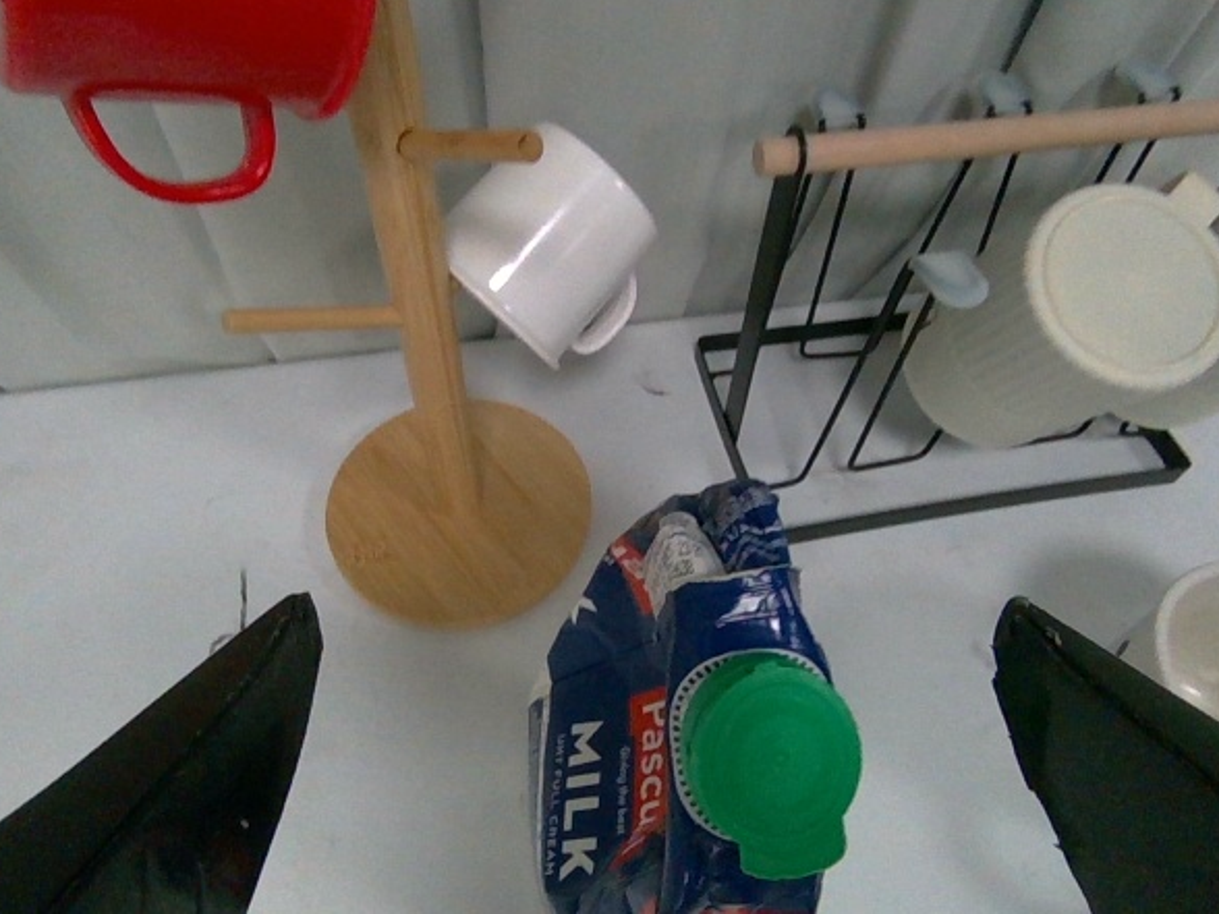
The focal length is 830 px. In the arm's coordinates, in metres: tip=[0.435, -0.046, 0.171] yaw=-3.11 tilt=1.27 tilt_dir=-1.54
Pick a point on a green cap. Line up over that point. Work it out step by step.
Green cap: at (768, 765)
Spot straight below the gripper: (595, 868)
Error right in the picture ~ 0.025 m
Error up in the picture ~ -0.003 m
Picture right, in the arm's axes = (cos(yaw), sin(yaw)) = (cos(-3.11), sin(-3.11)) = (-1.000, -0.032)
Picture up, in the arm's axes = (-sin(yaw), cos(yaw)) = (0.032, -1.000)
Move = error right * picture right + error up * picture up = 0.025 * (-1.000, -0.032) + (-0.003) * (0.032, -1.000) = (-0.025, 0.002) m
Goal = tip + move = (0.435, -0.046) + (-0.025, 0.002) = (0.410, -0.044) m
Distance to move = sqrt((-0.025)**2 + 0.002**2) = 0.025 m
Already lined up (within 0.02 m)? 0.025 >= 0.02, so no
